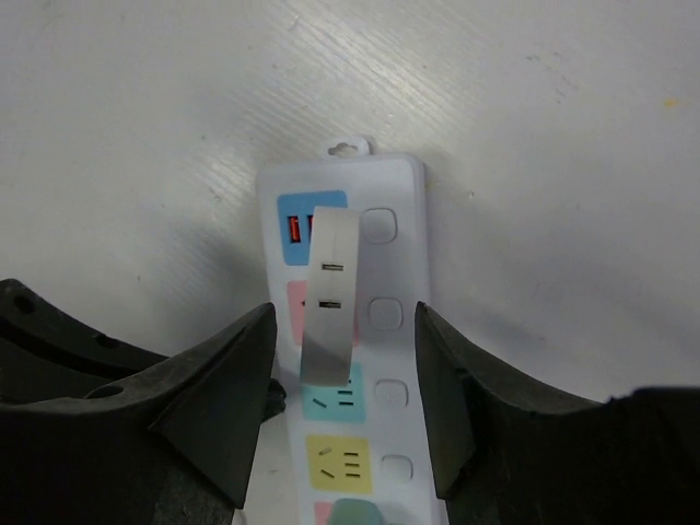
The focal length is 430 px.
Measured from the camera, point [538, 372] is 8.6 in away.
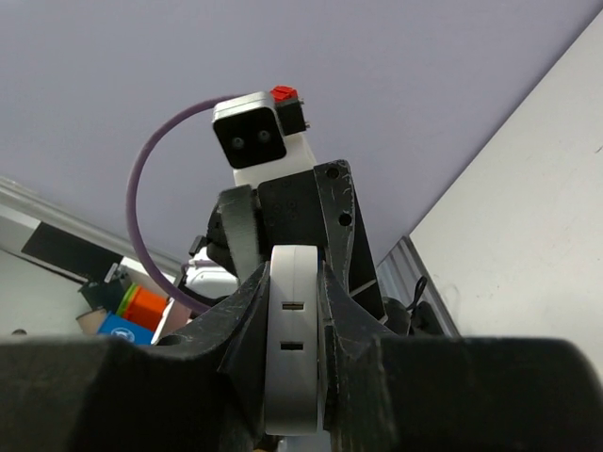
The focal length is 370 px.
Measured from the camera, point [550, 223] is 19.9 in away.
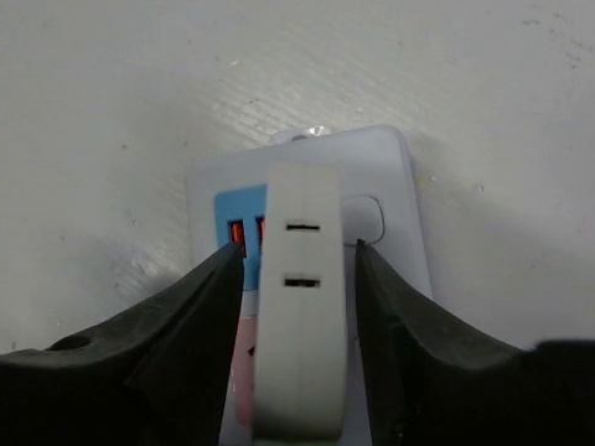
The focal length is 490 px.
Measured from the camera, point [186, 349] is 3.7 in away.
